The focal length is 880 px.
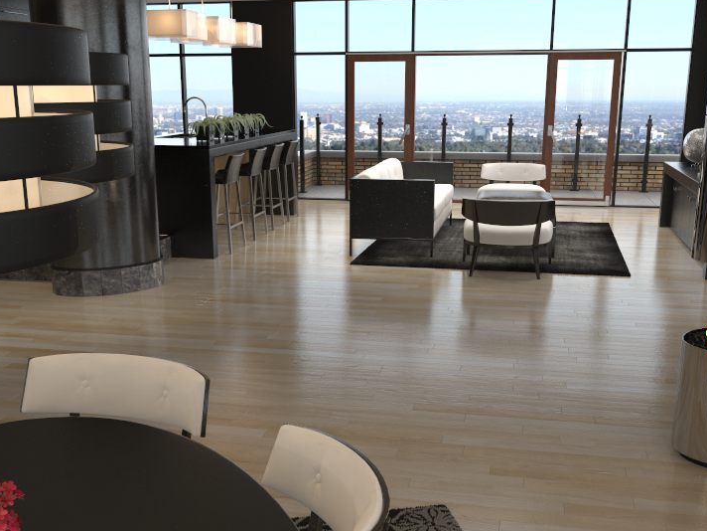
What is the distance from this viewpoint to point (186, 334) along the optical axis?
19.2 ft

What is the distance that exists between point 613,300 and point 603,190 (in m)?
5.53

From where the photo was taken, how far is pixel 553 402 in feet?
15.1

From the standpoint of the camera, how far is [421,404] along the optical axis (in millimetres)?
4558

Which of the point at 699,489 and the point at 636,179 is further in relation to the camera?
the point at 636,179

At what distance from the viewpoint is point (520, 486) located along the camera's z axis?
3603mm

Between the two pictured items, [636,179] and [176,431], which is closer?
[176,431]

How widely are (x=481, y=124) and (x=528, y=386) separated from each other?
968 centimetres

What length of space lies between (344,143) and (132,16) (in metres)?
6.08

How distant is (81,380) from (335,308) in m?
3.92

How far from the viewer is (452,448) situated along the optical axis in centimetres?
398

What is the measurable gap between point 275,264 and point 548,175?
529cm

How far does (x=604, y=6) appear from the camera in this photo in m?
11.7

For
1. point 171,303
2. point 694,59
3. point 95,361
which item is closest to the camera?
point 95,361

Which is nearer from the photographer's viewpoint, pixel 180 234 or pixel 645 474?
pixel 645 474

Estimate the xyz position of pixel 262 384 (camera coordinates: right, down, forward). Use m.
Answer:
(-0.51, 0.66, 4.86)

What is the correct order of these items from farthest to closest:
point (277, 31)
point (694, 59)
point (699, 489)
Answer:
point (277, 31) > point (694, 59) > point (699, 489)

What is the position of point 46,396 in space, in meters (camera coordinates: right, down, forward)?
(-0.95, 0.40, 2.66)

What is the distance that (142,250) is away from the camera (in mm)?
7089

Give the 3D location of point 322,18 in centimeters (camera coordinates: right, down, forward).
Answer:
(-44, -339, 1238)

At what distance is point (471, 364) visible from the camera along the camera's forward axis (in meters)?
5.22

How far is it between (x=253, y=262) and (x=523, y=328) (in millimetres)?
3147

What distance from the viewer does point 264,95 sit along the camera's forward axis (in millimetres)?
12643
